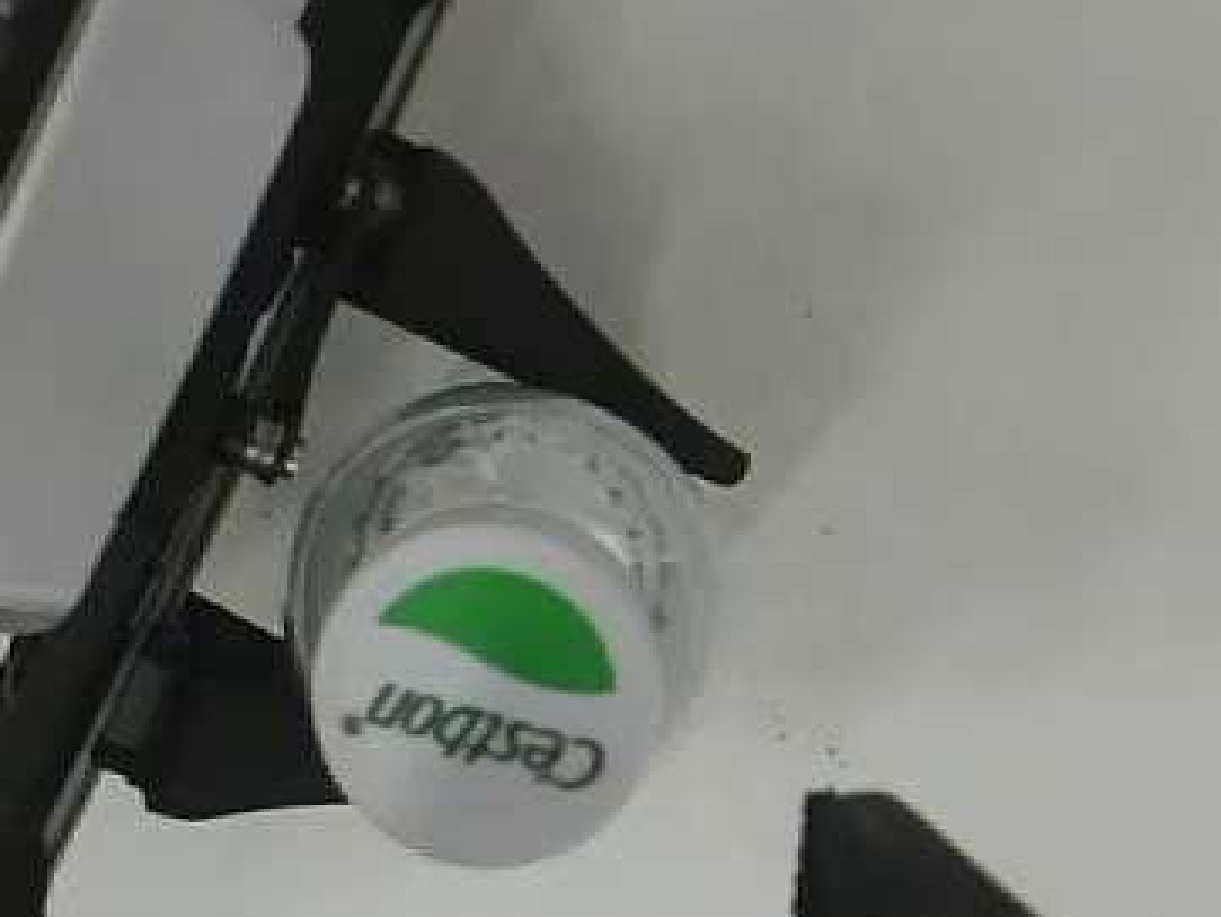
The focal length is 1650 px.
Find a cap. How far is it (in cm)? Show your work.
Position in the image: (498, 705)
Opposite edges: (312, 690), (664, 690)
Size in pixels = 664 - 312 = 352 px
Actual size: about 3.2 cm
Depth = focal length * actual size / size in pixels = 1650 * 3.2 / 352 = 15.0 cm
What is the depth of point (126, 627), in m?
0.240
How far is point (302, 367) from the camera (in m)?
0.230
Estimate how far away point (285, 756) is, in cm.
24.2
